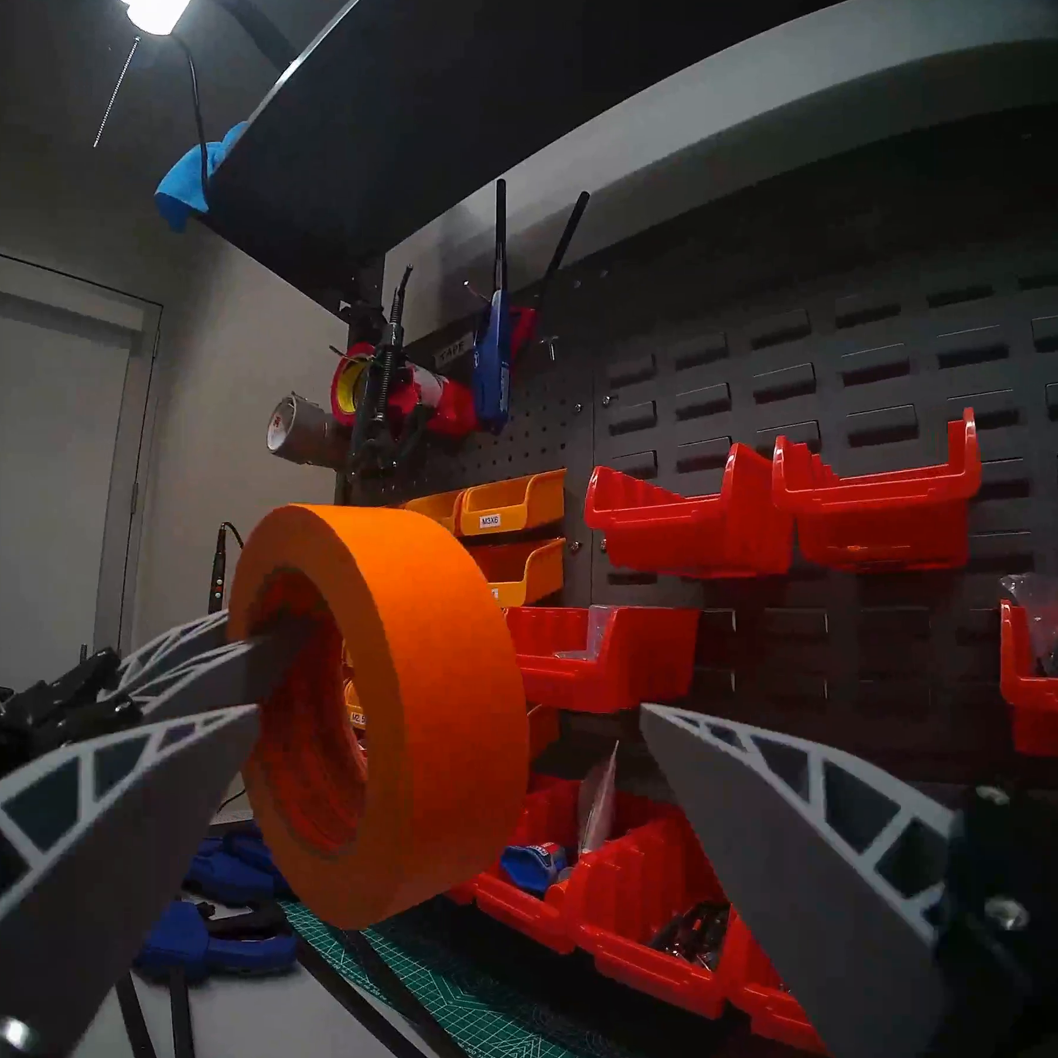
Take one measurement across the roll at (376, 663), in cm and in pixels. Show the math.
Physical span ≈ 10.2 cm
Edges: (359, 507), (403, 911)
Span in the image = √((403 - 359)² + (911 - 507)²) = 406 px
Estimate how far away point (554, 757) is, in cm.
57.9
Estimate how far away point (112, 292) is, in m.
2.098
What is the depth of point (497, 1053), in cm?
35.0
